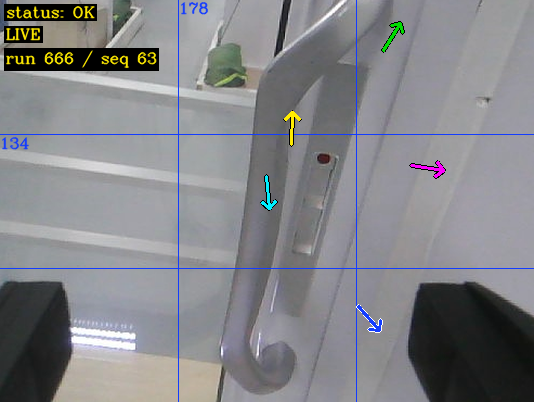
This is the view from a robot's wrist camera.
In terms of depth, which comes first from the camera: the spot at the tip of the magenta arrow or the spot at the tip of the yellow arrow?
spot at the tip of the yellow arrow
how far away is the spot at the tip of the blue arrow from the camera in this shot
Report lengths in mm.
469
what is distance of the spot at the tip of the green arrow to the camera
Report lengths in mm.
318
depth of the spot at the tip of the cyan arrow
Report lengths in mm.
343
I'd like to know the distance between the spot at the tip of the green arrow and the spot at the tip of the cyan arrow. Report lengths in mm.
136
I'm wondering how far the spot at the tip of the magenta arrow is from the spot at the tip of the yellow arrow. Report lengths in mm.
141
